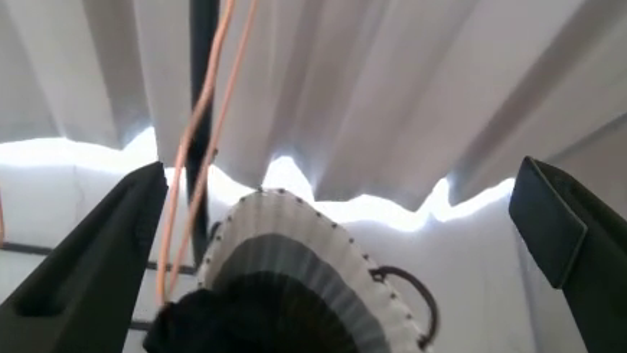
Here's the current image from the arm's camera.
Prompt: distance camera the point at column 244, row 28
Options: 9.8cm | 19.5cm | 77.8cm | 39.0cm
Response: 77.8cm

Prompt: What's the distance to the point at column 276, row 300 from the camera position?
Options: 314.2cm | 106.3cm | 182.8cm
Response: 106.3cm

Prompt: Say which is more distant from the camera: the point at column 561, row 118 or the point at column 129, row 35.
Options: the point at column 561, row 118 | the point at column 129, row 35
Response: the point at column 561, row 118

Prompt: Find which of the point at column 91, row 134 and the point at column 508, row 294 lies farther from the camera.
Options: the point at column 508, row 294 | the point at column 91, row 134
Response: the point at column 508, row 294

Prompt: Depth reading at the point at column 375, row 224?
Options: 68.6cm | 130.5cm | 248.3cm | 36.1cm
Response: 130.5cm

